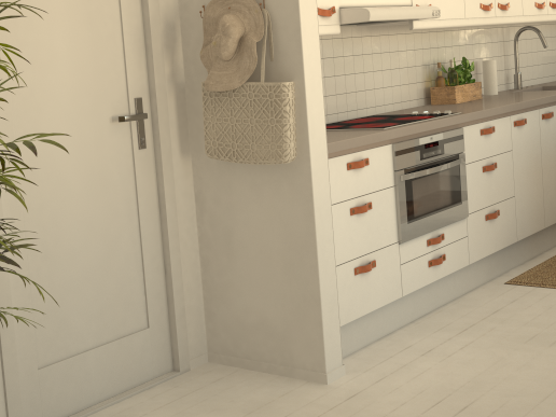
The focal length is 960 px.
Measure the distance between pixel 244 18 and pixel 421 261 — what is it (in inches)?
59.7

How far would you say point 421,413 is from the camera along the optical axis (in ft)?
11.5

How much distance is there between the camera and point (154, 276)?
3.95m

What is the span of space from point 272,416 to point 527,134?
8.88ft

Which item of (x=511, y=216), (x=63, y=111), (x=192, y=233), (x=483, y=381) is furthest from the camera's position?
(x=511, y=216)

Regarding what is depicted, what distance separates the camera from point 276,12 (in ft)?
12.1

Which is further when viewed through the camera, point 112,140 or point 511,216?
point 511,216

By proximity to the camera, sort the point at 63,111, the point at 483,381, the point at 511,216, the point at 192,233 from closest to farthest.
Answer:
1. the point at 63,111
2. the point at 483,381
3. the point at 192,233
4. the point at 511,216

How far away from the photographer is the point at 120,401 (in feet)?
12.3

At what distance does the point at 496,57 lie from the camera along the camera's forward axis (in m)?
6.51

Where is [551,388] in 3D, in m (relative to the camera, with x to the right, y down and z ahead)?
(0.99, 0.65, 3.68)

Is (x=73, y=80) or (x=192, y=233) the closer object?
(x=73, y=80)

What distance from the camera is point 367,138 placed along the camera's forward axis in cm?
408

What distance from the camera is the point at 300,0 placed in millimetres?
3611

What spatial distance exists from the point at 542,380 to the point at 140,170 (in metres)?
1.74

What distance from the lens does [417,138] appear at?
4.47 meters

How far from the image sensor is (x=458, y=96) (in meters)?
5.63

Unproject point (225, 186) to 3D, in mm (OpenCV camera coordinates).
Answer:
(-217, -90, 3973)

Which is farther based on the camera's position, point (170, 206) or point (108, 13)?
point (170, 206)

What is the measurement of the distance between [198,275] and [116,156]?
0.69 m

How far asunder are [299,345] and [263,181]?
668 mm

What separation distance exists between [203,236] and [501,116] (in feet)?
6.58

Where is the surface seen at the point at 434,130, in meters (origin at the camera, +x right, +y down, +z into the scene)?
(0.74, -0.37, 4.65)
